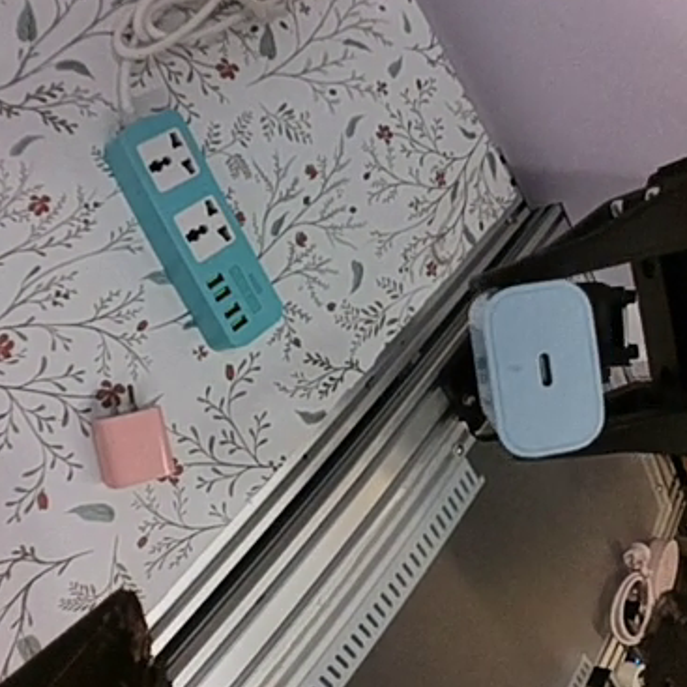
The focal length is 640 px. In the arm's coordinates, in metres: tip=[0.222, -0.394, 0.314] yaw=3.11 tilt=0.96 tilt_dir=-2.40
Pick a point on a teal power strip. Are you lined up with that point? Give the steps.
Teal power strip: pixel (203, 249)
Going straight down, the gripper lands at: (4, 466)
Error right in the image ≈ 0.110 m
Error up in the image ≈ 0.139 m
Image right, in the arm's axes = (cos(yaw), sin(yaw)) = (cos(3.11), sin(3.11)) = (-1.000, 0.032)
Image up, in the arm's axes = (-sin(yaw), cos(yaw)) = (-0.032, -1.000)
Move = error right * image right + error up * image up = 0.110 * (-1.000, 0.032) + 0.139 * (-0.032, -1.000) = (-0.114, -0.135) m
Target = tip + move = (0.222, -0.394) + (-0.114, -0.135) = (0.108, -0.529) m
Length of the move = sqrt((-0.114)^2 + (-0.135)^2) = 0.177 m
Lined up (within 0.02 m)? 0.177 >= 0.02, so no
